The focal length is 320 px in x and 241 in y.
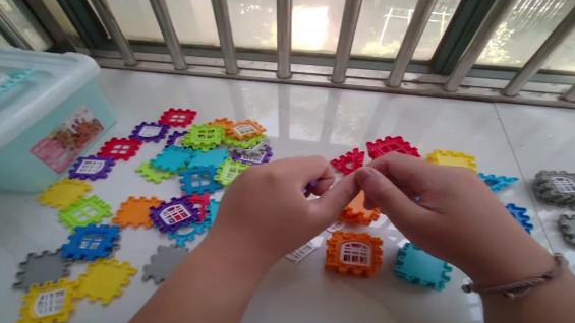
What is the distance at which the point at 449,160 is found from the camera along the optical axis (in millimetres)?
398

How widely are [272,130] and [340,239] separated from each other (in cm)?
48.5

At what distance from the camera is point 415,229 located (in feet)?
0.734

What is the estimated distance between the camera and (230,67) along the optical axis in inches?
23.38

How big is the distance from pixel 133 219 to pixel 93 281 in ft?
0.304

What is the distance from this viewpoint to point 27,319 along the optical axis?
286mm

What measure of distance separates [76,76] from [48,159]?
5.50 inches

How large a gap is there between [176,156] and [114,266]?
0.197 metres

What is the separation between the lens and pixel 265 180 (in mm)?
237

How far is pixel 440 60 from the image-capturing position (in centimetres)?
58.6

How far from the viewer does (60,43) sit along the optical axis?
62.2 centimetres

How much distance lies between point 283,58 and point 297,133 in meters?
0.242

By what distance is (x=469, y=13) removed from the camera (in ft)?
1.691

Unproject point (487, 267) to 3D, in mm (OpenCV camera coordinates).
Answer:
(132, 93, 201)

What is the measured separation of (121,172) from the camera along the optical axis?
0.430 m

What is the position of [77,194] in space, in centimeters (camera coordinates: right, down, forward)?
(-26.8, 5.6, 40.0)

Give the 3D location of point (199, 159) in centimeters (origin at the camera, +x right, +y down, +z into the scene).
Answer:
(-12.1, -0.2, 43.7)
